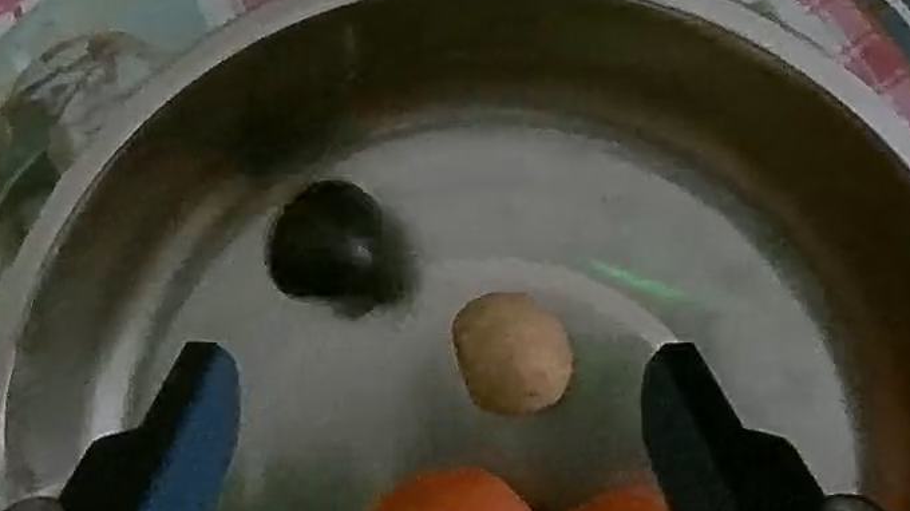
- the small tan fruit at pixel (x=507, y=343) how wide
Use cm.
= 2.3
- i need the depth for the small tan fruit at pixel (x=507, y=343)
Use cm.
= 15.9
